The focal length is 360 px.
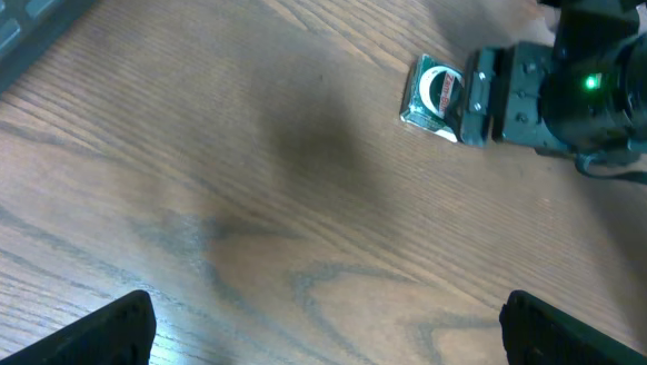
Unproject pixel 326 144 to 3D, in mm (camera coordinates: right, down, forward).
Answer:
(2, -33, 310)

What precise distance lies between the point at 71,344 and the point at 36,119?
0.25 meters

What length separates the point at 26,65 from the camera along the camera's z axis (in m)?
0.25

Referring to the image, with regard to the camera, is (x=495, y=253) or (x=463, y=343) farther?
(x=495, y=253)

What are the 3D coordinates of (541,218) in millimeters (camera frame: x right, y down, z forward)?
(218, 36, 357)

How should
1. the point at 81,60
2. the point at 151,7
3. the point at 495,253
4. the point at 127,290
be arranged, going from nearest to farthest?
the point at 127,290 → the point at 81,60 → the point at 151,7 → the point at 495,253

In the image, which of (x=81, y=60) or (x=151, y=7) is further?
(x=151, y=7)

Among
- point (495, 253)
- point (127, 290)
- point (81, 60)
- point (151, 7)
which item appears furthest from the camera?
point (495, 253)

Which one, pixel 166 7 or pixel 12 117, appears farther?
pixel 166 7

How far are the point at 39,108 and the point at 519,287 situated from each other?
0.42 m

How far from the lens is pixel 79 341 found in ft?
0.23

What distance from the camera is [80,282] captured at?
0.24 meters

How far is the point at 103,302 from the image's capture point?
0.24 meters

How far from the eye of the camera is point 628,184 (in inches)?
15.83

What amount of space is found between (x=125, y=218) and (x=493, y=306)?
0.31 m

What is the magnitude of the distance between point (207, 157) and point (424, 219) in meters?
0.19

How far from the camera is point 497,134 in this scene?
232 mm

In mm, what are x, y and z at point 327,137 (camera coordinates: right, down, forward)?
(3, -39, 312)

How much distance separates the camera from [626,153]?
0.20m

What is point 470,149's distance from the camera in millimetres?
352

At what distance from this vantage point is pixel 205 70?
0.30 m

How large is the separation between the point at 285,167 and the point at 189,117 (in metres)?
0.08
